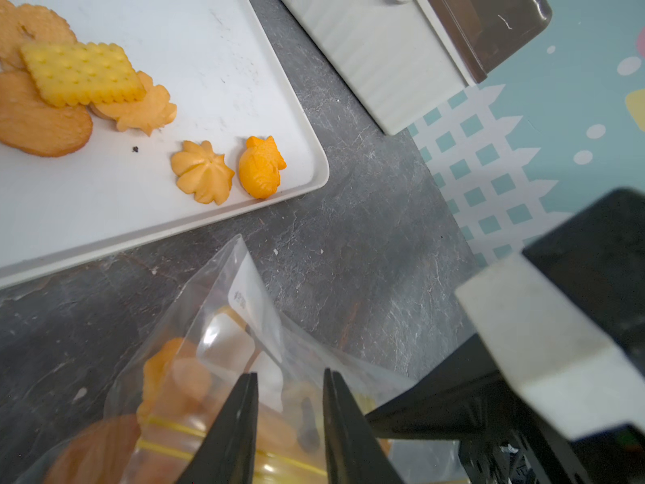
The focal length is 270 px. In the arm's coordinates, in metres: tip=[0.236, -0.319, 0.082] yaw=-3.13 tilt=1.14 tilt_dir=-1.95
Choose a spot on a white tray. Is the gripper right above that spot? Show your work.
White tray: at (6, 215)
Spot straight below the gripper: (205, 392)
Offset right in the image ≈ -0.100 m
Offset up in the image ≈ 0.060 m
Image right, in the arm's axes = (cos(yaw), sin(yaw)) = (cos(-3.13), sin(-3.13)) = (-1.000, -0.012)
Image up, in the arm's axes = (-sin(yaw), cos(yaw)) = (0.012, -1.000)
Move = offset right × image right + offset up × image up = -0.100 × (-1.000, -0.012) + 0.060 × (0.012, -1.000) = (0.101, -0.059) m
New position = tip + move = (0.236, -0.319) + (0.101, -0.059) = (0.337, -0.378) m
Length of the move = √(0.101² + (-0.059)²) = 0.117 m
Lined up (within 0.02 m)? 0.117 ≥ 0.02, so no
